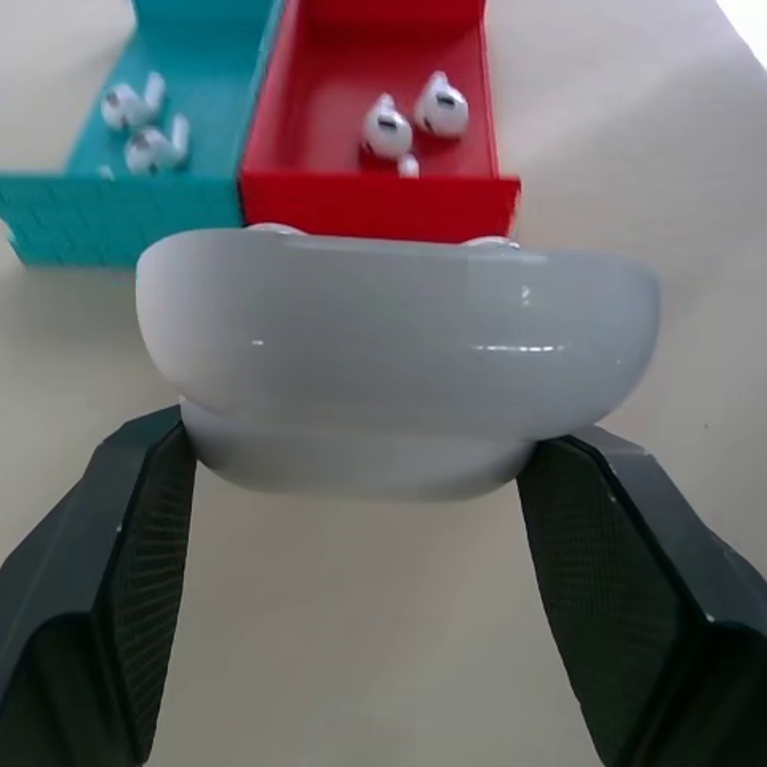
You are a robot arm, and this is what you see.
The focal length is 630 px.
(1) How long is the white case in actual size? Use a full sentence.
Solution: In real life, the white case is about 5.8 cm long.
(2) Please tell me the depth of the white case as seen from the camera. Use a full sentence.
Solution: In this image, the depth of the white case is roughly 7.2 cm.
